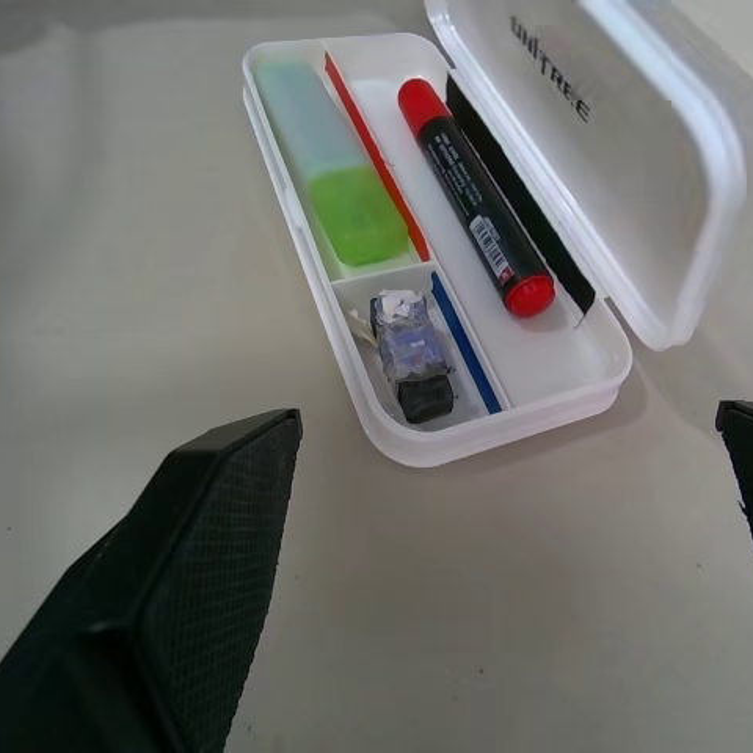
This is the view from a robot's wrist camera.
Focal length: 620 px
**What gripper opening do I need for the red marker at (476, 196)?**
Approx. 0.018 meters

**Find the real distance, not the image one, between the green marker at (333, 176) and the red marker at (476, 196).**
Approx. 0.052 meters

